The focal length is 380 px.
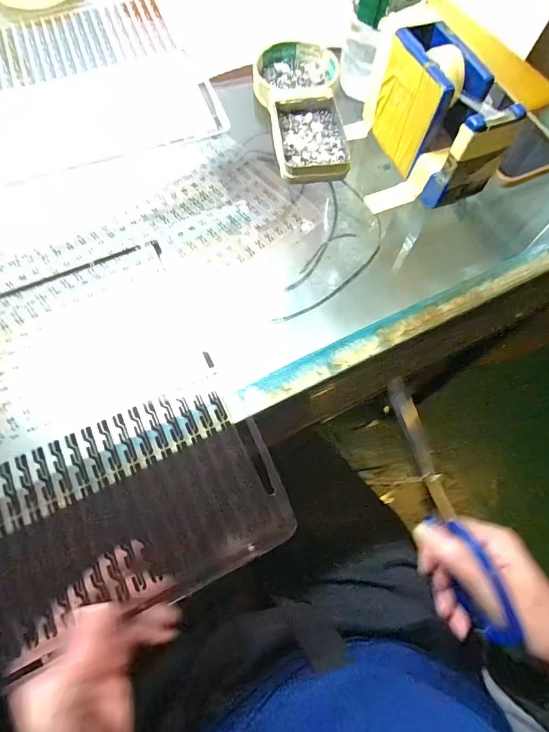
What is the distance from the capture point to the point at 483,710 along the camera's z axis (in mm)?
293

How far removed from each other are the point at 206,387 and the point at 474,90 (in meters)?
0.290

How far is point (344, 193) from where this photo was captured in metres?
0.537

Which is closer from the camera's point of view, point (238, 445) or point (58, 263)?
point (238, 445)

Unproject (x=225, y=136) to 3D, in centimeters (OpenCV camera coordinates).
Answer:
(-4.5, -21.0, 35.1)

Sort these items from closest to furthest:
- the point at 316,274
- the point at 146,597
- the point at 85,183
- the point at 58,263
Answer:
the point at 146,597 → the point at 58,263 → the point at 85,183 → the point at 316,274

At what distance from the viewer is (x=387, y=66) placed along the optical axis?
31.0cm

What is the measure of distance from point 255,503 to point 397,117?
323 mm

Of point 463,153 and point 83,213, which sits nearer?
point 463,153

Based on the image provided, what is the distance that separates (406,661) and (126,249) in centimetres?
41.5

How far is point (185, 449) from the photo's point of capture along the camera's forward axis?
245 mm

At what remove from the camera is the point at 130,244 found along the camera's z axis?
30.4 centimetres

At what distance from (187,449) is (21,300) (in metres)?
0.169

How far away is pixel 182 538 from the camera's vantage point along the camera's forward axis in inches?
9.19

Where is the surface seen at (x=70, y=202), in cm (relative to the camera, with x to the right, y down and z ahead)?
(-17.0, -13.6, 31.9)

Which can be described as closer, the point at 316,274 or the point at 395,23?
the point at 395,23

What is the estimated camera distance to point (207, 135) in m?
0.351

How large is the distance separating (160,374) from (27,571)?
0.443 feet

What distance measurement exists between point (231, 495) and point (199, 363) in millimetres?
91

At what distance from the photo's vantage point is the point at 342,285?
0.487m

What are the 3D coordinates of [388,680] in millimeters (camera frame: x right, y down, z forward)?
(95, 263, 320)

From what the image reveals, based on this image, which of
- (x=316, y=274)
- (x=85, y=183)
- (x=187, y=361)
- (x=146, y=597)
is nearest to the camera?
(x=146, y=597)

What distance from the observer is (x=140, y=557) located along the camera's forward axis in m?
0.228
